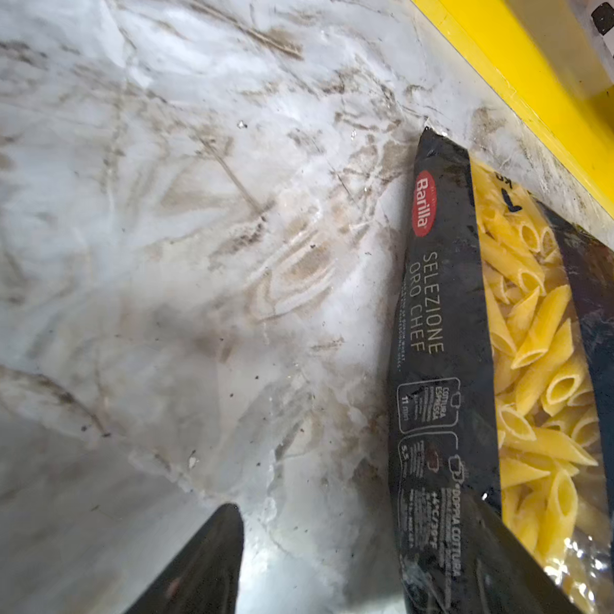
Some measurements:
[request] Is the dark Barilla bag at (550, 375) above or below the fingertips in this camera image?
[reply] above
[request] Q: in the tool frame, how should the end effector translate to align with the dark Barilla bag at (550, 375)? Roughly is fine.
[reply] right: 0.08m / up: 0.01m
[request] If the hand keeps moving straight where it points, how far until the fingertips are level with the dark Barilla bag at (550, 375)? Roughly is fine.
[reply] 0.06m
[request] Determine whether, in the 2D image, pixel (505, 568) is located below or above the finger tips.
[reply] below
